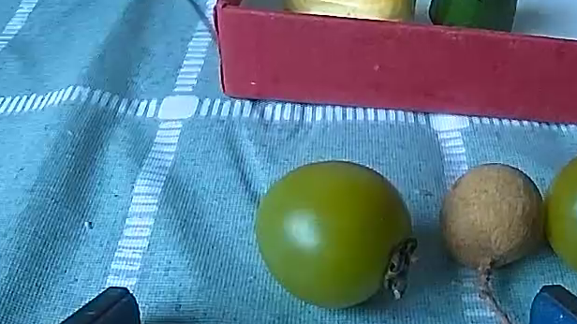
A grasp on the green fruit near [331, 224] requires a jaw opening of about 3.5cm.
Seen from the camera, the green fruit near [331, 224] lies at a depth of 15.1cm.
